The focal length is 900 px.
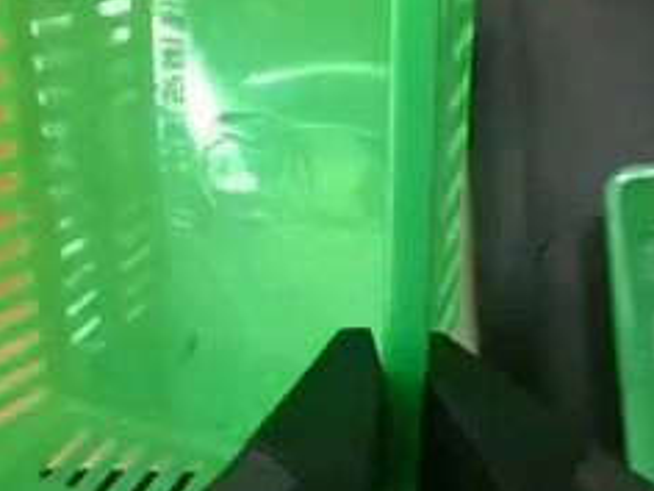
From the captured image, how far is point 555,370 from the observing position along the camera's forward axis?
336mm

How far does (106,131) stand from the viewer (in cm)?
21.1

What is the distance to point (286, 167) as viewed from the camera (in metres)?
0.204

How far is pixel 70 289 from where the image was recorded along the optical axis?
0.219 meters

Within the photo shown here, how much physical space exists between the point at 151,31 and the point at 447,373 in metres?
0.139

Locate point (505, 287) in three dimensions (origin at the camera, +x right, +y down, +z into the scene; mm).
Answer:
(68, 16, 343)

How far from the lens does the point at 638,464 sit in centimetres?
30.3

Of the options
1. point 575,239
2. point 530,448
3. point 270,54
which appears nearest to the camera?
point 530,448

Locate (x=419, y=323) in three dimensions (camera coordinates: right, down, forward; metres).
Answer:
(0.010, 0.008, 0.093)

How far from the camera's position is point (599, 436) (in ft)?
1.077

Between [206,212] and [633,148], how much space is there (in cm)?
19.4

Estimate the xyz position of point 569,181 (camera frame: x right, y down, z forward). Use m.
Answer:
(0.092, -0.024, 0.341)

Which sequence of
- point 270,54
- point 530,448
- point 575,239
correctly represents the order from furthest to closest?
point 575,239 → point 270,54 → point 530,448

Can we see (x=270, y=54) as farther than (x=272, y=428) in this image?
Yes

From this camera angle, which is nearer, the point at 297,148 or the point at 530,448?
the point at 530,448

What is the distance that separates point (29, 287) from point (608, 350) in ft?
0.703

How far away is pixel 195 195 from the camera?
0.690ft

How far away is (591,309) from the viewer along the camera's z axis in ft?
1.100

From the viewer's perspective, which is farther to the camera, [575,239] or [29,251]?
[575,239]

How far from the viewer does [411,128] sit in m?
0.089

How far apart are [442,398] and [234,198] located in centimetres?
13.0

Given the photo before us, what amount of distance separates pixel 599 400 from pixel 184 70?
0.207 m
